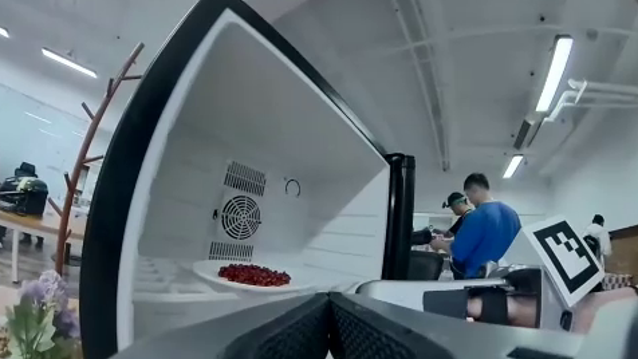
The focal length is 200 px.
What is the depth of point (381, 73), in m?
2.552
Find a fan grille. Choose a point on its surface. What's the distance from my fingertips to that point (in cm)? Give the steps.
Where the fingertips would meet: at (335, 291), depth ≈ 11.0 cm
Fan grille: at (241, 214), depth ≈ 34.9 cm
Forward = object depth − fingertip depth = 34.9 − 11.0 = 23.9 cm
Right of the fingertips ≈ -15.2 cm
Down from the fingertips ≈ -2.3 cm
Total distance = √(forward² + right² + down²) = √(23.9² + (-15.2)² + (-2.3)²) = 28.4 cm
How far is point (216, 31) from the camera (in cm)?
12.1
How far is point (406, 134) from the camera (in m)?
3.866
